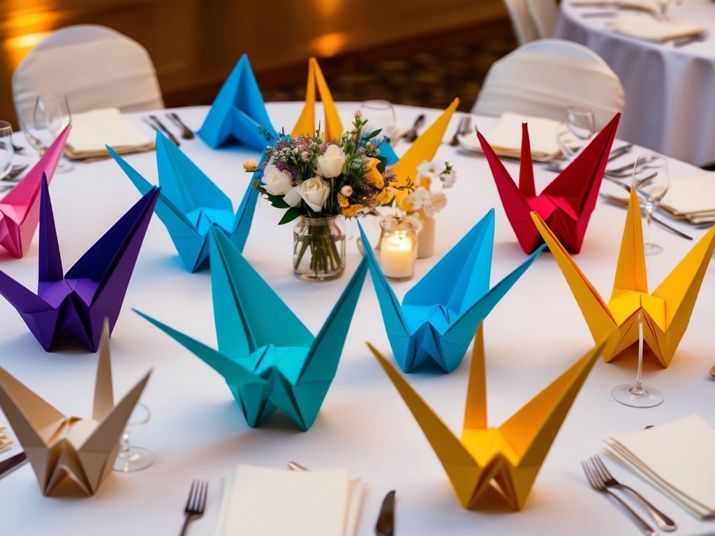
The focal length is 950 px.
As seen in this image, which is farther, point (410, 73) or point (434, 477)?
point (410, 73)

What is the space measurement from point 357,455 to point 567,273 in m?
0.55

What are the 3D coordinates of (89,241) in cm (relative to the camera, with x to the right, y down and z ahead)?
(-63, -6, 222)

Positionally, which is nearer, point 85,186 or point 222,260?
point 222,260

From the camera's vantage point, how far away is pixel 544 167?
280 cm

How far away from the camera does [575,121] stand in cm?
255

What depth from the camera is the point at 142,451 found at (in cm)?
147

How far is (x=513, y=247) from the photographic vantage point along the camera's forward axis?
2.30m

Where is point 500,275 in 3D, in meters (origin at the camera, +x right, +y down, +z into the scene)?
(0.32, 0.02, 2.13)

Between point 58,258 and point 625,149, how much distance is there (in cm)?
178

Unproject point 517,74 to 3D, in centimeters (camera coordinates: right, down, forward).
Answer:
(59, -72, 353)

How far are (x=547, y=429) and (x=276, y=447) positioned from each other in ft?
1.44

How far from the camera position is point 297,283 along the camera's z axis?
2065mm

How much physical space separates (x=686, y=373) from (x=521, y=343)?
0.99 ft

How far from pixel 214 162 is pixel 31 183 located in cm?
64

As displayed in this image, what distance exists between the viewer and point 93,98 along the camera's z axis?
3.40 meters

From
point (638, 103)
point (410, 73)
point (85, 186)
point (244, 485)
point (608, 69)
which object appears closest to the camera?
point (244, 485)

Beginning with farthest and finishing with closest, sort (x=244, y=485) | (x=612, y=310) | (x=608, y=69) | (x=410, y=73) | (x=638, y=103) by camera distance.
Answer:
1. (x=410, y=73)
2. (x=638, y=103)
3. (x=608, y=69)
4. (x=612, y=310)
5. (x=244, y=485)

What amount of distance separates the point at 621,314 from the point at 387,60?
19.1 feet

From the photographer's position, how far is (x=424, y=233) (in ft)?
7.13

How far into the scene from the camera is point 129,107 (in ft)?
11.6

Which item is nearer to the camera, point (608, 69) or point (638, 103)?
point (608, 69)

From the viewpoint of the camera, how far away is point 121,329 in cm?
185
